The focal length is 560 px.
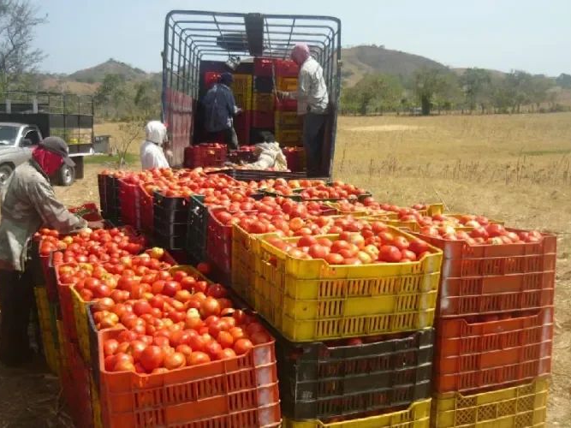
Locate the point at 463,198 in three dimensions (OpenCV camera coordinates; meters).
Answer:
(4.72, -0.42, 14.98)

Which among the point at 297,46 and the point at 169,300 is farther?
the point at 297,46

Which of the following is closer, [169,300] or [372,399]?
[372,399]

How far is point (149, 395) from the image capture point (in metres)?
2.54

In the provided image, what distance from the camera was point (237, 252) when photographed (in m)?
3.75

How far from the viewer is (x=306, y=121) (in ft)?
30.6

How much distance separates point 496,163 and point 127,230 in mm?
21312

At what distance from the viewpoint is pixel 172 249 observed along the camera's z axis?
16.1 ft

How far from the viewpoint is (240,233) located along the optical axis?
12.0 ft

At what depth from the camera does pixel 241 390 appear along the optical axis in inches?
106

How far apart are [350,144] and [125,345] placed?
33865 mm

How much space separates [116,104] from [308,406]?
72543 mm

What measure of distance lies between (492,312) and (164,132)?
578 cm

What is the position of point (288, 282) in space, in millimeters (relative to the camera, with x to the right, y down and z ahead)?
(13, 361, 2919)

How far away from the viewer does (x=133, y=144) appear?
36772 millimetres

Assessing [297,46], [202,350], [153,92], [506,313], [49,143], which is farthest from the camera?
[153,92]

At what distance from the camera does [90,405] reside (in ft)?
11.2

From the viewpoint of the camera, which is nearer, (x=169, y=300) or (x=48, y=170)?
(x=169, y=300)

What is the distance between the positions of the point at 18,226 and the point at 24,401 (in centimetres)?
161

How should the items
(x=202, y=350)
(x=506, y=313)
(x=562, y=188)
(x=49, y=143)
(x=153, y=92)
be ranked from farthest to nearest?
(x=153, y=92) → (x=562, y=188) → (x=49, y=143) → (x=506, y=313) → (x=202, y=350)

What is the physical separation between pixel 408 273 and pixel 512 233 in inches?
45.3

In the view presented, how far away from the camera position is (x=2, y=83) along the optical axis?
28344 millimetres

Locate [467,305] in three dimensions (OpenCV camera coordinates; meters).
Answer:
(1.08, 0.54, 3.34)
